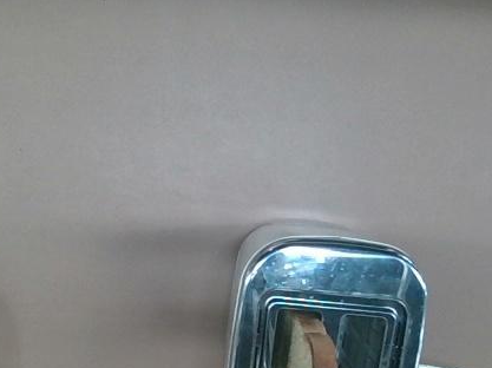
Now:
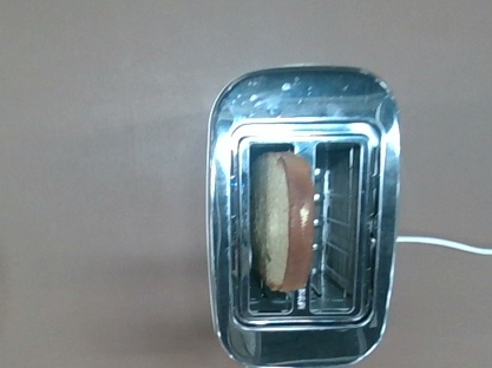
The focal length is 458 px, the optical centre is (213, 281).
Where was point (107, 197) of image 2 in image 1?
[129, 294]
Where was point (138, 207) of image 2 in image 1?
[158, 307]
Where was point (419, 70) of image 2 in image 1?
[447, 208]
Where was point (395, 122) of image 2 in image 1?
[422, 303]
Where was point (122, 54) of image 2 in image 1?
[159, 162]
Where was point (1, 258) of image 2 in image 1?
[18, 340]
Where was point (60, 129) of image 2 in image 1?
[90, 225]
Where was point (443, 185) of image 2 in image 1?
[458, 319]
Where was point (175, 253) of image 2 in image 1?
[189, 354]
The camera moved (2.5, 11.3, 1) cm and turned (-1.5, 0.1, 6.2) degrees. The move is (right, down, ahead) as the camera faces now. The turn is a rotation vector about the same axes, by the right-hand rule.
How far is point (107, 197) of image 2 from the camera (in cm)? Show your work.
Same point in image 1: (129, 294)
Lens distortion: small
With the camera's turn undone = (129, 294) rotated by (1.5, -0.1, -6.2) degrees = (129, 291)
Disparity in y = 291 - 197 = 94 px
Pixels from centre = 291 - 281 = 10 px
Depth = (focal length * move down - pixels from centre * move ahead) / disparity = (458 * 11.3 - 10 * 1) / 94 = (5175.4 - 10) / 94 = 5165.4 / 94 = 55.0 cm
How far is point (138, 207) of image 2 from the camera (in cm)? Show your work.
Same point in image 1: (158, 307)
Lens distortion: small
With the camera's turn undone = (158, 307) rotated by (1.5, -0.1, -6.2) degrees = (160, 301)
Disparity in y = 301 - 207 = 94 px
Pixels from centre = 301 - 281 = 20 px
Depth = (focal length * move down - pixels from centre * move ahead) / disparity = (458 * 11.3 - 20 * 1) / 94 = (5175.4 - 20) / 94 = 5155.4 / 94 = 54.8 cm
